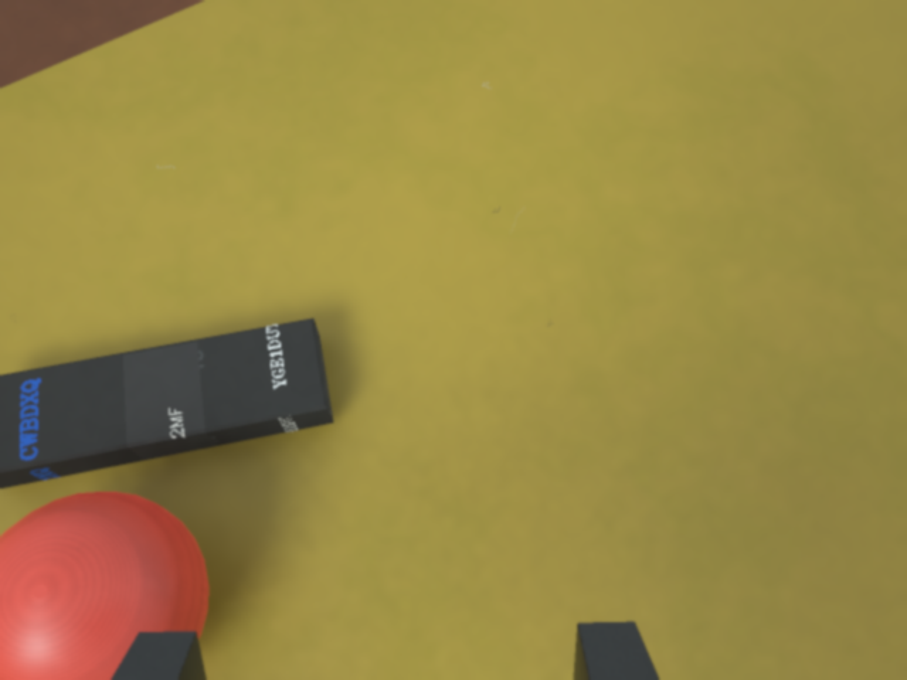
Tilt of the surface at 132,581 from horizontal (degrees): 36
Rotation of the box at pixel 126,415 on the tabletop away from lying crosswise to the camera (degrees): 12
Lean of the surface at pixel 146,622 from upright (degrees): 40
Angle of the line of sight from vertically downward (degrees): 25
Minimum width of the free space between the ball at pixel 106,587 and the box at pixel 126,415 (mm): 15
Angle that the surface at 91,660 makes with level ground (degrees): 38
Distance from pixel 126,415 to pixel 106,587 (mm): 56
